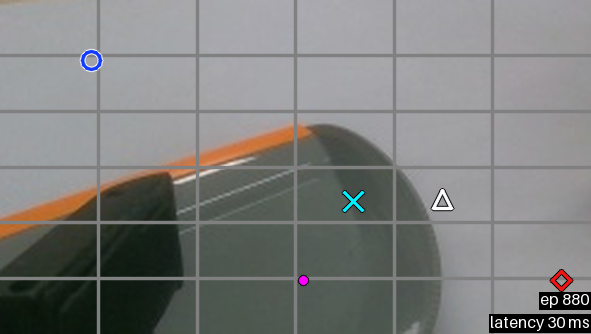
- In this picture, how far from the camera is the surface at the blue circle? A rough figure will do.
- 0.31 m
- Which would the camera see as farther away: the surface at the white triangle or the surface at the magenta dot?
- the surface at the white triangle
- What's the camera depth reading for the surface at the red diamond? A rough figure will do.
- 0.20 m
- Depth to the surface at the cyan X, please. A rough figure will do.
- 0.22 m
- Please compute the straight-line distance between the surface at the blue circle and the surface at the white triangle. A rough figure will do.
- 0.21 m
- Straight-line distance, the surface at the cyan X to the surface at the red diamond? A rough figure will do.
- 0.09 m
